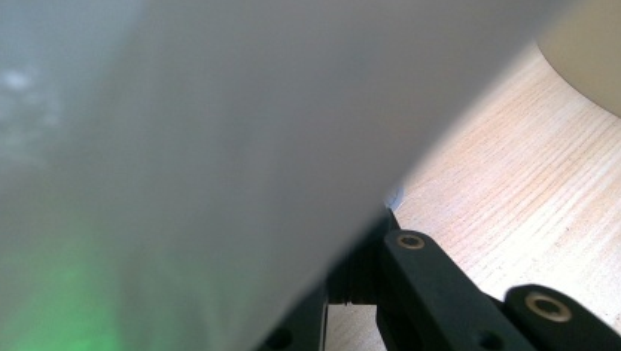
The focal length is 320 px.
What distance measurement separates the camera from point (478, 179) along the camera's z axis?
0.13 m

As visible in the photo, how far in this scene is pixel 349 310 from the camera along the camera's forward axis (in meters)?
0.10

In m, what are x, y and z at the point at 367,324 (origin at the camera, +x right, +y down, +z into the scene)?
(0.018, 0.048, 0.104)

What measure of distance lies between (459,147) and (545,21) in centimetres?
9.4

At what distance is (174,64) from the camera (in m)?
0.15

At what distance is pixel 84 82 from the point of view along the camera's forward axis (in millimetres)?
148

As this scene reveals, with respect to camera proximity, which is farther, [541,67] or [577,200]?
[541,67]

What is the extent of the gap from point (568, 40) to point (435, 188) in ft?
0.37

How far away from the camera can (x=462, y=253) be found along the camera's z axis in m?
0.12

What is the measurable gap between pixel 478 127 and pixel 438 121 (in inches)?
0.79

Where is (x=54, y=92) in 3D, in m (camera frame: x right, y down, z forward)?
(-0.114, -0.037, 0.143)

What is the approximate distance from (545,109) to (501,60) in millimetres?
35

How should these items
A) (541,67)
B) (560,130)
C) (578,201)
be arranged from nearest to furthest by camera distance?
(578,201)
(560,130)
(541,67)

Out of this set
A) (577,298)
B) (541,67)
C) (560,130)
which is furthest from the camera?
(541,67)

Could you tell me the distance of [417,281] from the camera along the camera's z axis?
0.05 m

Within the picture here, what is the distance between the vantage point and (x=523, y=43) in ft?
0.57

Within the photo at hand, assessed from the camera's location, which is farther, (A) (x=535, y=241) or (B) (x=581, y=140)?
(B) (x=581, y=140)

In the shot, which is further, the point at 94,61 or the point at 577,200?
the point at 94,61

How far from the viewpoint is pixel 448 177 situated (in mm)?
135

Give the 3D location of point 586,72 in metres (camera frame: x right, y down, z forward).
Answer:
(0.137, -0.052, 0.159)

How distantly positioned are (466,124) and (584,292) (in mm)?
79

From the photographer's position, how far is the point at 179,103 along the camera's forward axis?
0.472ft

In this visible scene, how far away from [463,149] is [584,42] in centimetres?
8.5
